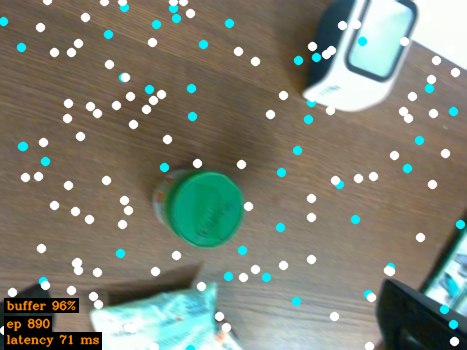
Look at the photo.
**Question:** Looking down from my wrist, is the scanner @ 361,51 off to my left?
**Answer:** no

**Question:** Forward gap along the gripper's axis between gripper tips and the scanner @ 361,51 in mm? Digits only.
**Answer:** 307

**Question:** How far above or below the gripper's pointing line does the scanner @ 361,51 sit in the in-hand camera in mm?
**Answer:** 45 up

